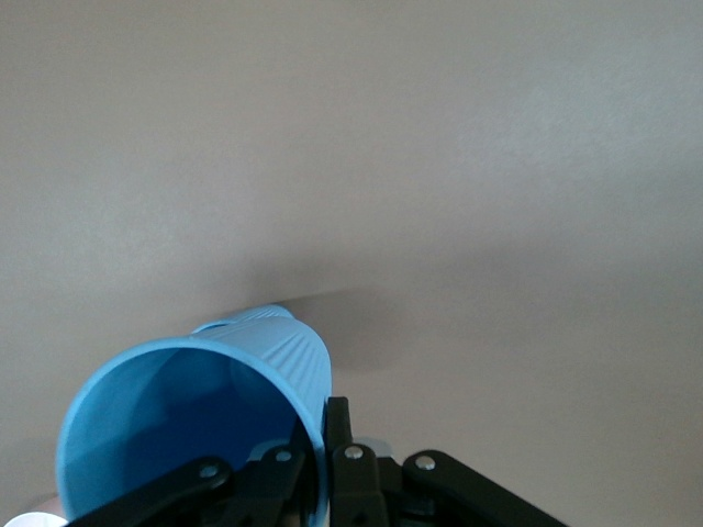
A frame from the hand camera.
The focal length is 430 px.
Q: Can you measure pixel column 281, row 74 to pixel column 588, row 66? In millimeters, please. Answer in a sentence.
A: The distance separating pixel column 281, row 74 and pixel column 588, row 66 is roughly 260 millimetres.
Q: Can you tell how far pixel column 140, row 65 is from the camera? In millimeters, please. Answer in a sentence.
A: Seen from the camera, pixel column 140, row 65 lies at a depth of 393 millimetres.
Q: Looking at this photo, what's the depth of pixel column 281, row 74? In millimeters, please. Answer in a sentence.
A: Pixel column 281, row 74 lies at roughly 379 millimetres from the camera.
Q: Give the depth of pixel column 588, row 66 relative to the camera. In millimeters, please. Answer in a sentence.
A: Along the camera's viewing axis, pixel column 588, row 66 is 348 millimetres out.
Q: How far into the scene is pixel column 639, row 135, counting from the camera? In millimeters, please. Answer in a sentence.
A: In camera coordinates, pixel column 639, row 135 has a depth of 351 millimetres.
Q: Report the depth value at pixel column 404, row 141. In millimeters, please. Answer in a sentence.
A: Pixel column 404, row 141 sits 375 millimetres from the camera.
